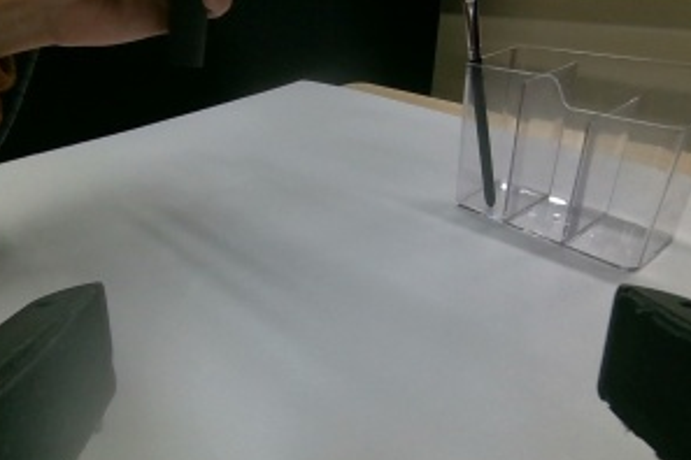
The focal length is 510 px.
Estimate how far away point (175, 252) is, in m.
0.344
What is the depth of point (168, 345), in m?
0.266
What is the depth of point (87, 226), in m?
0.385
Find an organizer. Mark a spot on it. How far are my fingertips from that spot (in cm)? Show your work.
Where the fingertips would meet: pixel (348, 295), depth ~ 11.2 cm
Organizer: pixel (601, 121), depth ~ 26.4 cm
Forward = object depth - fingertip depth = 26.4 - 11.2 = 15.2 cm
Right of the fingertips ~ 14.5 cm
Down from the fingertips ~ -8.2 cm
Total distance = sqrt(forward**2 + right**2 + down**2) = sqrt(15.2**2 + 14.5**2 + (-8.2)**2) = 22.6 cm
